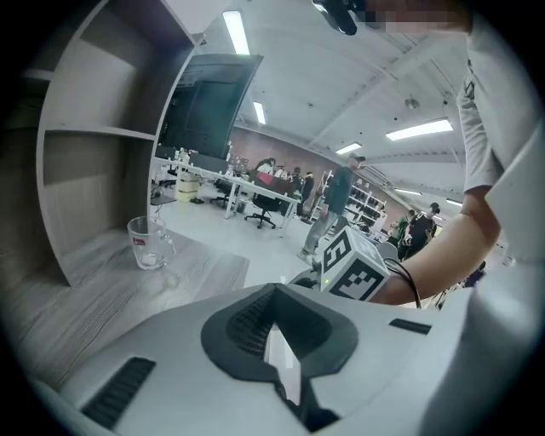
In the actual world, point 269,119 is how far from point 362,176? (Unit: m) A rough figure will do. Return JSON.
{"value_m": 4.0}
What's the camera's distance to point 181,260? (Unit: m) A rough figure will do. Return JSON.
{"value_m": 0.3}
point 251,266 further from lens than point 362,176
Return JSON.
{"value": false}
Work out how far point 181,260 is from point 362,143. (Unit: m) A rough figure will do. Return JSON.
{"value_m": 4.5}
distance from camera to point 362,143? (Unit: m) A rough figure will do. Return JSON.
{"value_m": 2.9}
From this vantage point, how far off is point 269,119? (Unit: m) A rough figure will do. Return JSON.
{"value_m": 3.7}
I need to know if point 298,163 is closer than 10 m to the camera. Return JSON.
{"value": true}
